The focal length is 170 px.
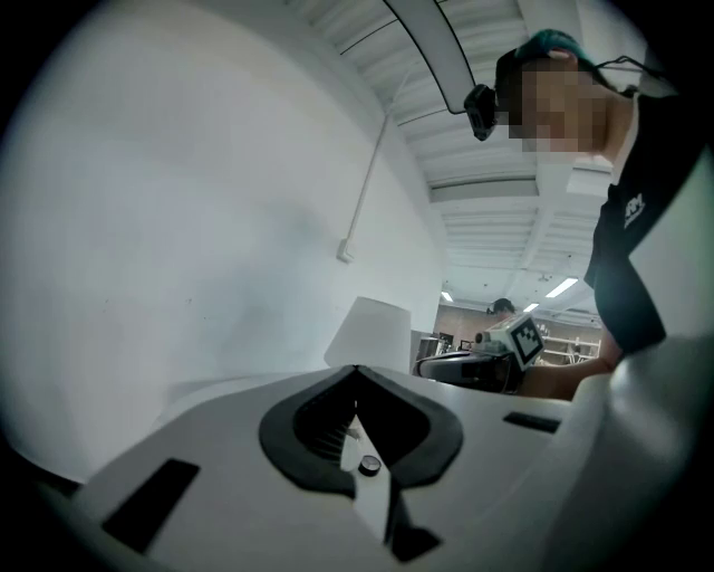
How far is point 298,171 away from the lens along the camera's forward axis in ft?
1.863

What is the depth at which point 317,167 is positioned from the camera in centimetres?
62.6

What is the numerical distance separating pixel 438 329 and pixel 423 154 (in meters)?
5.770

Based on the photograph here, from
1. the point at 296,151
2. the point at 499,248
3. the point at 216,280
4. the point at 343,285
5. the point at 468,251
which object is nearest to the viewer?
the point at 216,280

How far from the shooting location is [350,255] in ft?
2.556

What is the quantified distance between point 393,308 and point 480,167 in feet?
5.977

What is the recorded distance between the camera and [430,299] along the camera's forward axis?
190.4 centimetres

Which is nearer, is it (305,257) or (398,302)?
(305,257)

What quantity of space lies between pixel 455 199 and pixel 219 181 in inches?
77.32

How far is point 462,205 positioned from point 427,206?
0.476 metres

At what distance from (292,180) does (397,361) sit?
687 mm

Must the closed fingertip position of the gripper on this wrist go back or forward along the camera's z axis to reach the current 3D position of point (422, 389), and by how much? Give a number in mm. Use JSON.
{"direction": "back", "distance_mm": 35}

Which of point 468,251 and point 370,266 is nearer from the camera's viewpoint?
point 370,266

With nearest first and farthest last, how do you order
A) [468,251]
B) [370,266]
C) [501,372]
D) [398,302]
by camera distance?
[501,372] < [370,266] < [398,302] < [468,251]

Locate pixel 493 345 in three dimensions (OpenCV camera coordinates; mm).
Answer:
(202, 89, 200)

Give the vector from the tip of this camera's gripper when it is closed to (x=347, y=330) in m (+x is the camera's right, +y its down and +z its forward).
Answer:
(-0.027, 0.045, 0.255)

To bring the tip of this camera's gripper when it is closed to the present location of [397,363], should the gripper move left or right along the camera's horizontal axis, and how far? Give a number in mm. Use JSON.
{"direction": "right", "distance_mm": 79}

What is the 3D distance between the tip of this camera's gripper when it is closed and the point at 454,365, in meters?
0.157

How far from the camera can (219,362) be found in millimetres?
421

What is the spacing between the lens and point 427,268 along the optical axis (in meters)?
1.744

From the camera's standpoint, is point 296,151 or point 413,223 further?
point 413,223

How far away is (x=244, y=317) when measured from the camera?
0.487m

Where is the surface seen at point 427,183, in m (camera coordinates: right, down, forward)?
(0.806, -1.147, 1.644)

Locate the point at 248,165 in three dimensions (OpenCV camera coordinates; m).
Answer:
(-0.357, -0.396, 0.431)

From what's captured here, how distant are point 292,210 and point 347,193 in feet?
1.057

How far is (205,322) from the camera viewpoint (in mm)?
396

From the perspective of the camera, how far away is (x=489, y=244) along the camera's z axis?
2279 millimetres
